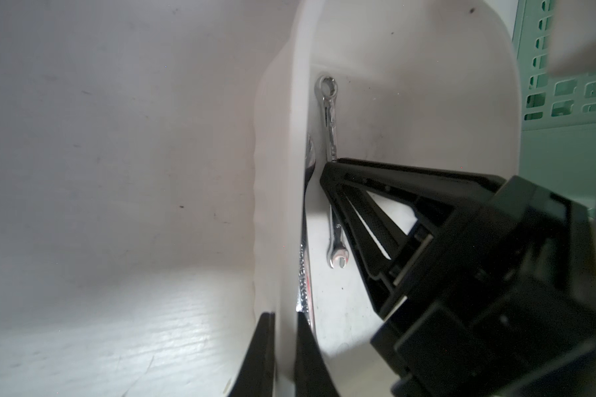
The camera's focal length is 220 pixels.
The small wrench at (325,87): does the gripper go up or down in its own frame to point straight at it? You'd move up.
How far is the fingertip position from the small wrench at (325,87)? About 0.121 metres straight-line.
